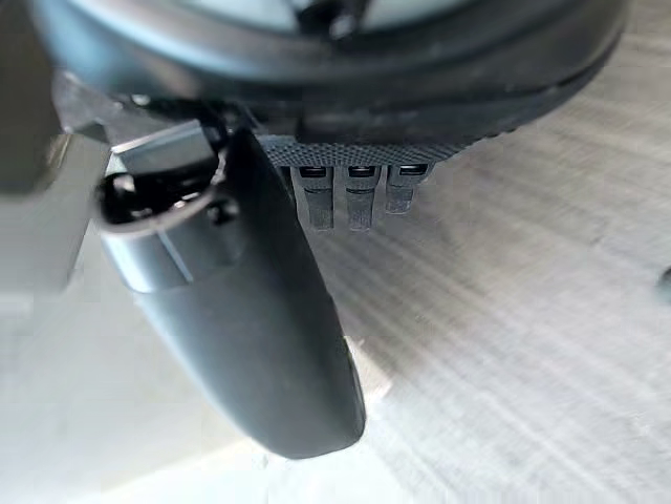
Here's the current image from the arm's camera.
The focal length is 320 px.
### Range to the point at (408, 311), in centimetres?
69.7 cm

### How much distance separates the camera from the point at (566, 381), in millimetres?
517 mm

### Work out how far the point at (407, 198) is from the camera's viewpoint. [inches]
6.0 in

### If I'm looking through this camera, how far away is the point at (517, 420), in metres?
0.553 m

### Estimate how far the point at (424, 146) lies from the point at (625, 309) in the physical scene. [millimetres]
598 mm

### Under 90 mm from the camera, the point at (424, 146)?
yes

